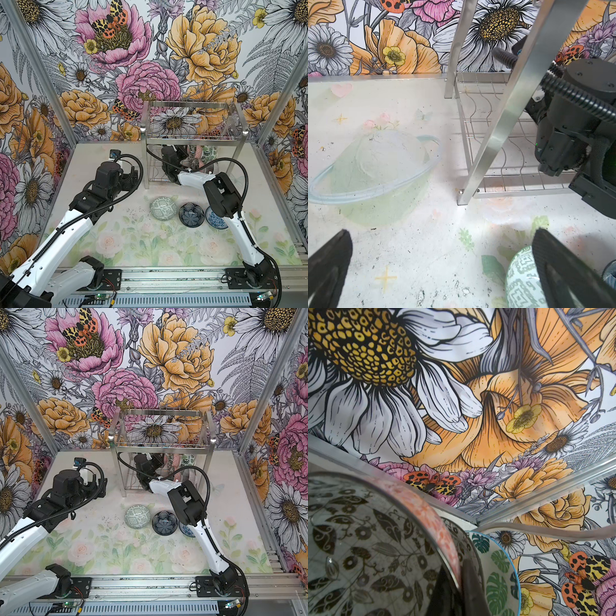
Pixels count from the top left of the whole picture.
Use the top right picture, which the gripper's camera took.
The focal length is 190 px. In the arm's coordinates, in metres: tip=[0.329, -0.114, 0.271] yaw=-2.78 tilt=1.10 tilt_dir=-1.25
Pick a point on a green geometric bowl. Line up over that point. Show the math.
Green geometric bowl: at (521, 280)
Where the gripper would land: (429, 269)
Error right in the picture ~ 0.146 m
Error up in the picture ~ -0.013 m
Picture right, in the arm's axes = (cos(yaw), sin(yaw)) = (cos(-2.78), sin(-2.78)) = (-0.935, -0.354)
Picture up, in the arm's axes = (-sin(yaw), cos(yaw)) = (0.354, -0.935)
Move = error right * picture right + error up * picture up = 0.146 * (-0.935, -0.354) + (-0.013) * (0.354, -0.935) = (-0.141, -0.040) m
Goal = tip + move = (0.329, -0.114) + (-0.141, -0.040) = (0.188, -0.154) m
Length of the move = sqrt((-0.141)**2 + (-0.040)**2) = 0.147 m
Lined up already (within 0.02 m)? 0.147 >= 0.02, so no
